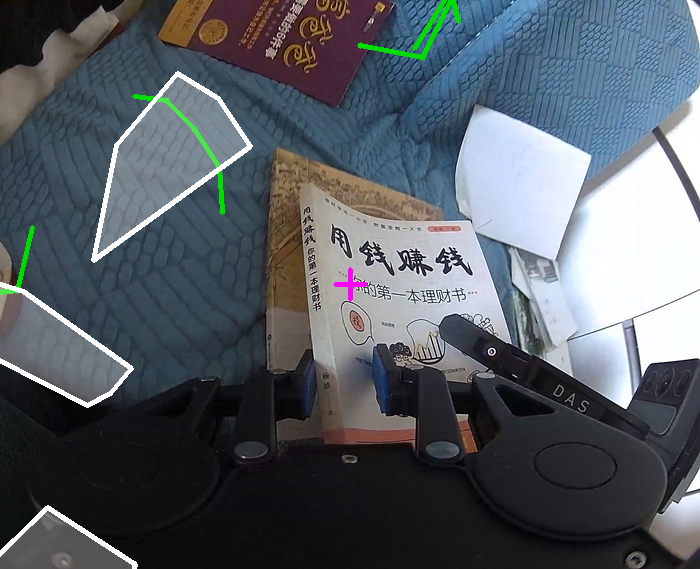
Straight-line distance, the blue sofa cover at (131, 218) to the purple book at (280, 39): 9.4 inches.
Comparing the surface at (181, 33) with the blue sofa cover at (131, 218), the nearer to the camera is the blue sofa cover at (131, 218).
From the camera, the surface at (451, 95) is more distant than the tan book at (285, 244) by 5.1 inches.
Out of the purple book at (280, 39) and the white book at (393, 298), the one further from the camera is the purple book.
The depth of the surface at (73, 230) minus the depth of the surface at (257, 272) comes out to -2.6 inches.
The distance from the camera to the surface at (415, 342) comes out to 7.4 inches.
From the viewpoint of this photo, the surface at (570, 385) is 5.3 inches away.
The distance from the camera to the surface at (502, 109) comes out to 14.2 inches.
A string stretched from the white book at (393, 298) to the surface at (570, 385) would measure 4.6 inches.
